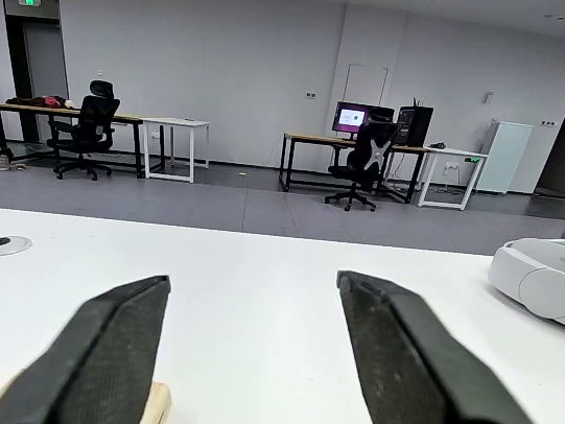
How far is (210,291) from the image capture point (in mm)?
298

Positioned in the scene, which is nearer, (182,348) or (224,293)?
(182,348)

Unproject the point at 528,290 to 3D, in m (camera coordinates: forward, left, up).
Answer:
(0.339, -0.256, -0.083)

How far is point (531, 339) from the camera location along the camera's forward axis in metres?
0.29

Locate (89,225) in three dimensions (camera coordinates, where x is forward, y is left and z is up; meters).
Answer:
(0.422, 0.266, -0.018)

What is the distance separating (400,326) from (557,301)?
36.0 cm

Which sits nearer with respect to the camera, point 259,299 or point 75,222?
point 259,299

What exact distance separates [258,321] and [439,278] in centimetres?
24.7

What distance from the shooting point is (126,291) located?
2.89 inches

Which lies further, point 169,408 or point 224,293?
point 224,293

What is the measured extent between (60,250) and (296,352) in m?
0.29

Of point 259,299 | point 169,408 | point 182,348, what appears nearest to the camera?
point 169,408

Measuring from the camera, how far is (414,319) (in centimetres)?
6.4

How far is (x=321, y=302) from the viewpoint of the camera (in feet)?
1.00

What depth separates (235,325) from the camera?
0.26 metres

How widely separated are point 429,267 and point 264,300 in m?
0.24

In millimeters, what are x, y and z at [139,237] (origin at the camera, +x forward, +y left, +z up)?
(396, 184, -33)

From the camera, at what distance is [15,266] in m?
0.30

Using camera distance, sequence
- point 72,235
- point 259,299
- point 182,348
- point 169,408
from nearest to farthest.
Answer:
point 169,408 → point 182,348 → point 259,299 → point 72,235

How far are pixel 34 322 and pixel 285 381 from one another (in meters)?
0.20

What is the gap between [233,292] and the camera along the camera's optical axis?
300 mm

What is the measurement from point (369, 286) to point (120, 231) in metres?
0.41

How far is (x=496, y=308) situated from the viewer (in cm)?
33.6
